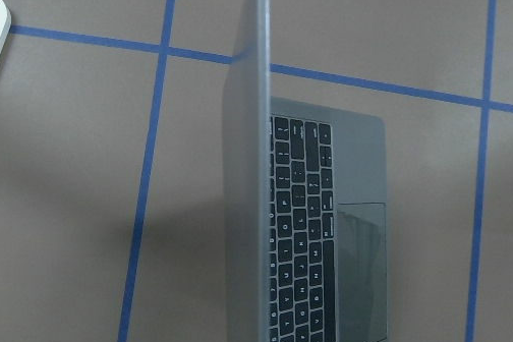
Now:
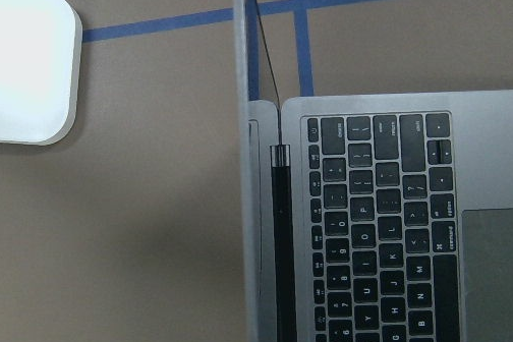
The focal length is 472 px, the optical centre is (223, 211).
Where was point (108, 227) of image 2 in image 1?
out of view
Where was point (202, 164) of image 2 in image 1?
[73, 136]
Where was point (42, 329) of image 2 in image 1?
out of view
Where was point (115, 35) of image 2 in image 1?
[33, 34]
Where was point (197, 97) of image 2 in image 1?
[81, 91]
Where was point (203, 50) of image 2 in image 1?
[92, 61]
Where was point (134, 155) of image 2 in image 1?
[27, 119]
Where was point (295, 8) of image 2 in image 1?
[160, 52]
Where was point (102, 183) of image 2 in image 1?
out of view
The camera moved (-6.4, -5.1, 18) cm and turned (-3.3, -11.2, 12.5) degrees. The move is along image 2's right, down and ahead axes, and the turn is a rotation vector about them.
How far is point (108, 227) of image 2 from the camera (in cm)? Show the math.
Same point in image 1: out of view, so can't triangulate
Depth ≈ 37.6 cm
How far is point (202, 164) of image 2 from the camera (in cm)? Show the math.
Same point in image 1: (73, 136)
Lens distortion: small
With the camera's turn undone = (73, 136) rotated by (3.3, 11.2, -12.5) degrees = (153, 135)
Disparity in x = 153 - 202 = -49 px
Pixels from centre = 153 - 223 = -70 px
Depth = (focal length × move right - pixels from centre × move ahead) / disparity = (472 × (-6.4) - (-70) × 18) / (-49) = (-3020.8 - (-1260)) / (-49) = -1760.8 / (-49) = 35.9 cm
